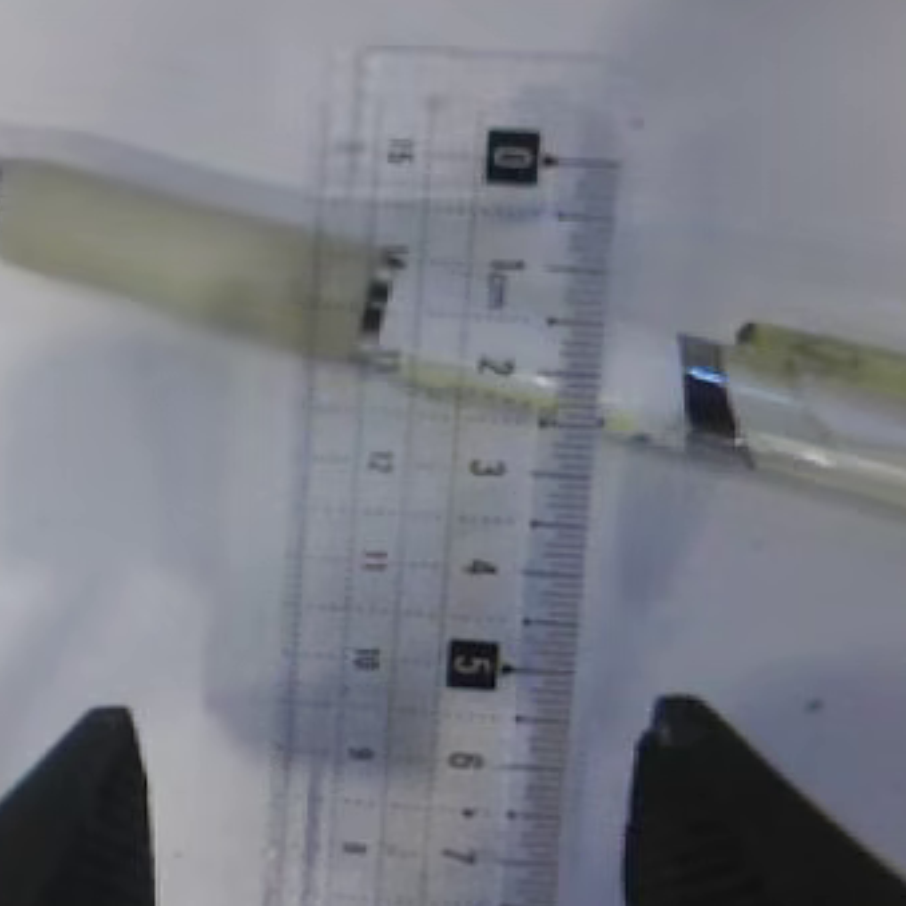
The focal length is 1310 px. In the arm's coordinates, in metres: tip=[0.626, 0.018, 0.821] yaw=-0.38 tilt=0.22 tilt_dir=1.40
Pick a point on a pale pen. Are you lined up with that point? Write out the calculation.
Pale pen: at (151, 236)
Going straight down, the gripper lands at: (386, 651)
Gap right in the image ≈ -0.024 m
Gap up in the image ≈ 0.046 m
Image right, in the arm's axes = (cos(yaw), sin(yaw)) = (cos(-0.38), sin(-0.38)) = (0.929, -0.371)
Image up, in the arm's axes = (-sin(yaw), cos(yaw)) = (0.371, 0.929)
Move = gap right × image right + gap up × image up = -0.024 × (0.929, -0.371) + 0.046 × (0.371, 0.929) = (-0.005, 0.052) m
Target = tip + move = (0.626, 0.018) + (-0.005, 0.052) = (0.621, 0.070) m
Distance to move = √((-0.005)² + 0.052²) = 0.052 m
Lined up (within 0.02 m)? 0.052 ≥ 0.02, so no
